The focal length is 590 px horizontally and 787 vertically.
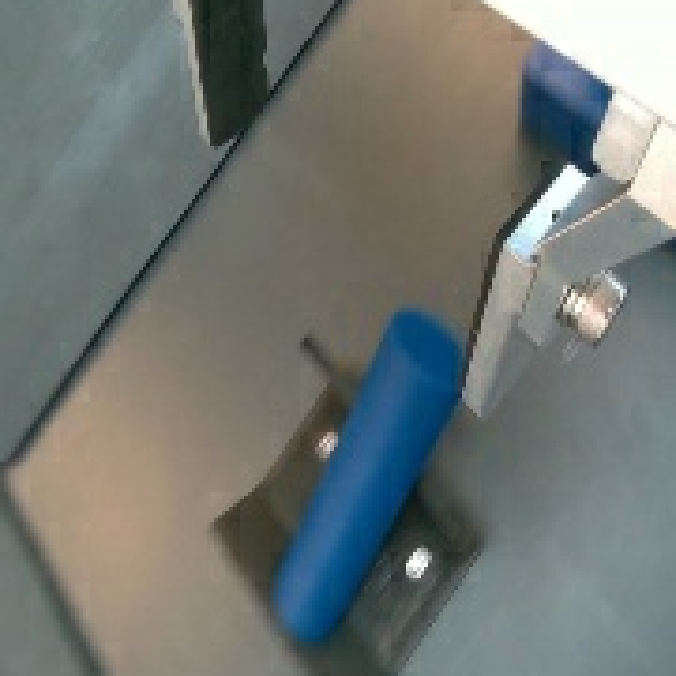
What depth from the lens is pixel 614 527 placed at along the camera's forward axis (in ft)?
1.077

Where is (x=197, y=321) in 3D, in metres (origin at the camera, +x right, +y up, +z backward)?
(-0.101, 0.009, -0.417)

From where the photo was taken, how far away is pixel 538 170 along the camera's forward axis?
0.374 m

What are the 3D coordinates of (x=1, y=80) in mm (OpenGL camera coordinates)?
(-222, 128, -378)

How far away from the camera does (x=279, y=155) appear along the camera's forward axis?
42.4cm

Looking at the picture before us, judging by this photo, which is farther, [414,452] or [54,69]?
[54,69]

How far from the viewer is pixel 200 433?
40.0 cm

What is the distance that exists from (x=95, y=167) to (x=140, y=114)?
0.042 metres

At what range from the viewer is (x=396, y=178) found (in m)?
0.399

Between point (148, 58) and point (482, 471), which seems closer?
point (482, 471)

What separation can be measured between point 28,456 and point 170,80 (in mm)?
235

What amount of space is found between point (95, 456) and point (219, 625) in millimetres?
132

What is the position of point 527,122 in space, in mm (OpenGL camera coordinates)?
(120, 103, -376)

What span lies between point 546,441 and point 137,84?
12.61 inches

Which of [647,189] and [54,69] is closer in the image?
[647,189]

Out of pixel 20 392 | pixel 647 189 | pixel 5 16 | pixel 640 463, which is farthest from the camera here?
pixel 20 392

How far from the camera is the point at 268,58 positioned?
42.4 cm

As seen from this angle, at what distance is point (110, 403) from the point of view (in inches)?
16.62

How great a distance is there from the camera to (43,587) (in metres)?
0.402

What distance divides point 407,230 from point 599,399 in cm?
14.0

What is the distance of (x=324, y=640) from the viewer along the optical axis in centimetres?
33.1

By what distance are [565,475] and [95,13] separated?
370 millimetres

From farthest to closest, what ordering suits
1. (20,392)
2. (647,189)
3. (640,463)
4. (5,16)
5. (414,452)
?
(20,392) → (5,16) → (640,463) → (414,452) → (647,189)
